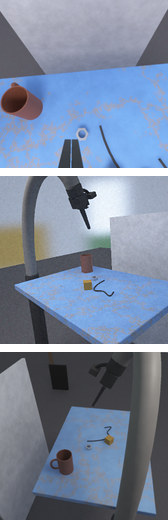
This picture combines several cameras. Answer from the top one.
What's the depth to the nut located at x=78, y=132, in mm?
389 mm.
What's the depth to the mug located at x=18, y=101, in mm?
414 mm.
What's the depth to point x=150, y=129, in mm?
397 mm.
